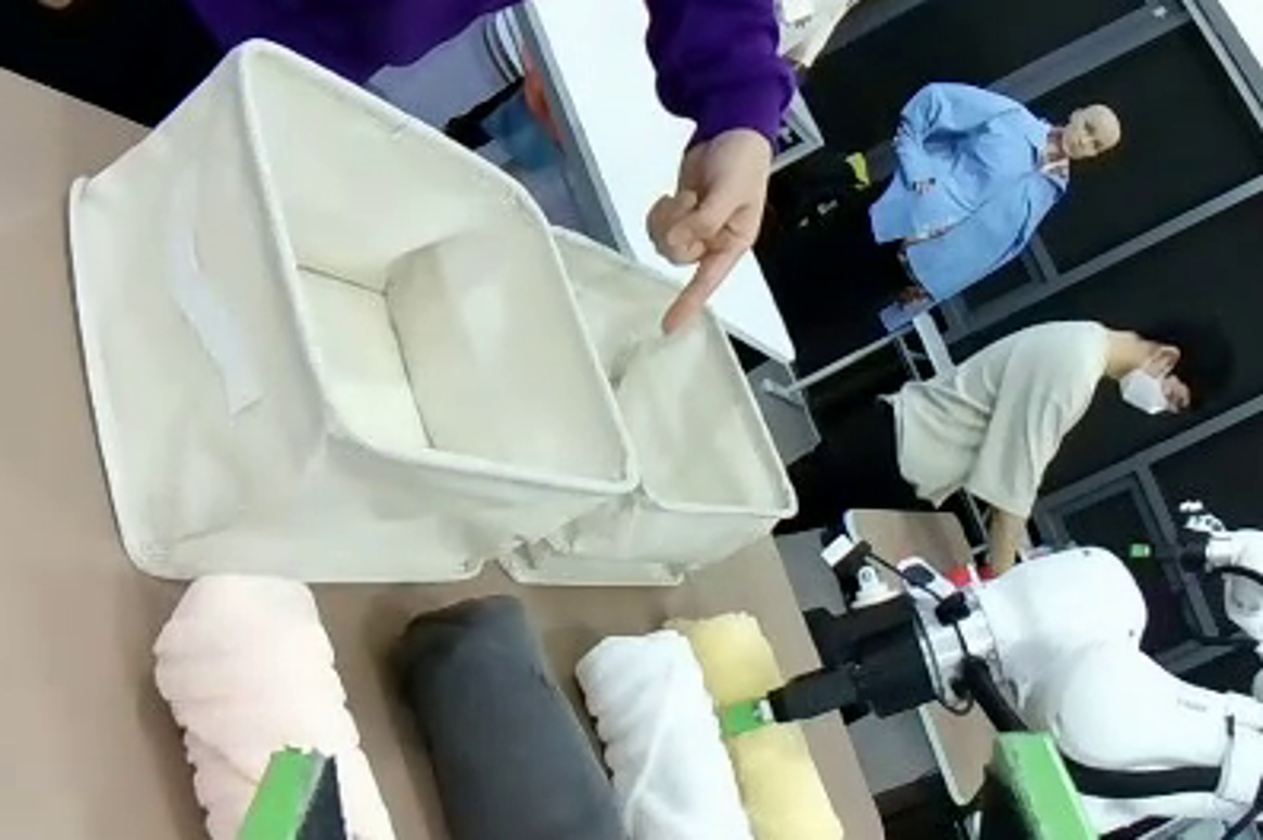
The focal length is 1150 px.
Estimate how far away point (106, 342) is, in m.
0.507
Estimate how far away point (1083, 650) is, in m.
0.801
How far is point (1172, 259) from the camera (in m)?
4.040
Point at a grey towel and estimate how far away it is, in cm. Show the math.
Pixel: (529, 800)
Edge pixels: (447, 817), (598, 767)
Apparent size = sqrt((598 - 447)^2 + (817 - 767)^2) = 159 px
Physical size: about 8.4 cm
Distance from the camera = focal length * physical size / apparent size = 1150 * 8.4 / 159 = 60.8 cm
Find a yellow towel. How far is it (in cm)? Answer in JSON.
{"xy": [796, 828], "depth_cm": 86.6}
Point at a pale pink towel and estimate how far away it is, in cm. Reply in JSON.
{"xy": [246, 657], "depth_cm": 43.8}
